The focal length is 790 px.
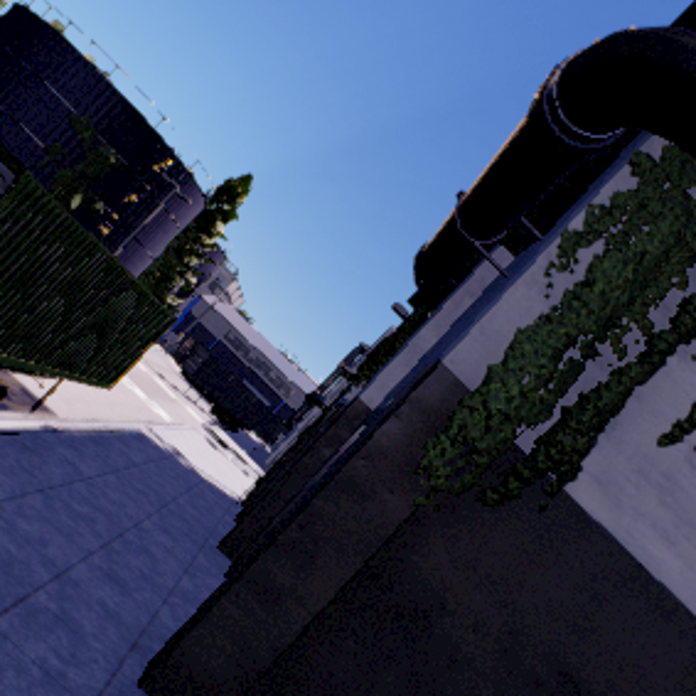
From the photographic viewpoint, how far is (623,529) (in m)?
9.35

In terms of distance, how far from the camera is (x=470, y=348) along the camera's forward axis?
8.92 meters

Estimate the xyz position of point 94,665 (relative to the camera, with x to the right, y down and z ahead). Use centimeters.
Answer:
(-267, 337, 790)

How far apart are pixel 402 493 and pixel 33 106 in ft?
175

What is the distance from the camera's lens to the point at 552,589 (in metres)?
9.20

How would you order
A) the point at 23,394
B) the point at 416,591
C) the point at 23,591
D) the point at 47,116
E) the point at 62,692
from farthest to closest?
the point at 47,116 > the point at 23,394 > the point at 416,591 > the point at 23,591 > the point at 62,692

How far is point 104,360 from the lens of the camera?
16990 millimetres

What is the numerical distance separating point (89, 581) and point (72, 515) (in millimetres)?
2139

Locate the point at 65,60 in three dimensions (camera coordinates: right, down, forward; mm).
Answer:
(-18548, -18332, 55014)

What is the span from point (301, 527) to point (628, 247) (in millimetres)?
4806

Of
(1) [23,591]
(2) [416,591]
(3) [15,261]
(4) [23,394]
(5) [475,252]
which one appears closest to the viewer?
(1) [23,591]

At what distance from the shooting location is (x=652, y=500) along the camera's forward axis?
30.9 ft

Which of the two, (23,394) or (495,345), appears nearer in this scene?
(495,345)

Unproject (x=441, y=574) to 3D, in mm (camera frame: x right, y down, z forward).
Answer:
(1123, 2743, 9122)

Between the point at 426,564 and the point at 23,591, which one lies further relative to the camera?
the point at 426,564

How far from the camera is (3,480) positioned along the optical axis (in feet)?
35.4

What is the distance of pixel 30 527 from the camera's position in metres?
10.0

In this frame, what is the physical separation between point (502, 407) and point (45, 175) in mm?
52257

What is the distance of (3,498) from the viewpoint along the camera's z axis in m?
10.2

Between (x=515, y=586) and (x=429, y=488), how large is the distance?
1759 millimetres

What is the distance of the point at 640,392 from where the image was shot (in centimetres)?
954

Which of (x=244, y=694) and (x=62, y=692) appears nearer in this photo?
(x=62, y=692)

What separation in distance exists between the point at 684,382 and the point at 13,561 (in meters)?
8.18
